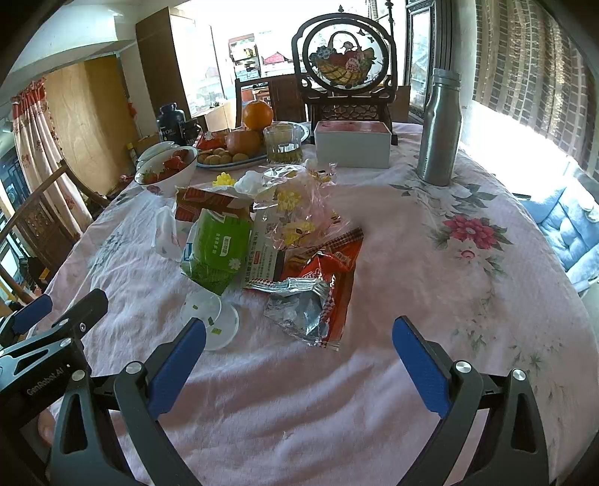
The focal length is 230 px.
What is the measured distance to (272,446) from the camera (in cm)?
12.7

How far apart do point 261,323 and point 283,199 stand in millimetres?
118

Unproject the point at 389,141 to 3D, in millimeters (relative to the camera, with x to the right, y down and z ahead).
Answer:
(165, -212, 369)

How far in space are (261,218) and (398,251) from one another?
0.160 metres

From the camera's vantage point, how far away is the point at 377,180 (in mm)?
367

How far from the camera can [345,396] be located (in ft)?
0.500

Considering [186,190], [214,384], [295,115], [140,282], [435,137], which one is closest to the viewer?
[214,384]

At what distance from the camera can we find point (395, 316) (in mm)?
195

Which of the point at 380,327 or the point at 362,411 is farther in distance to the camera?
the point at 380,327

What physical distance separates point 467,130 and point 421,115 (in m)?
0.396

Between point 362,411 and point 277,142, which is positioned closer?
point 362,411

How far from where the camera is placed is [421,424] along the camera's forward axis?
0.123 m

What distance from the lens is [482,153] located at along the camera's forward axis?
1054 mm

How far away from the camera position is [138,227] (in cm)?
35.6

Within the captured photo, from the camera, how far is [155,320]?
21.4cm

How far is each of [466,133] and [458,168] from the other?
1291mm

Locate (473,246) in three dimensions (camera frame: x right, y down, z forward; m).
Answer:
(0.226, -0.011, 0.240)

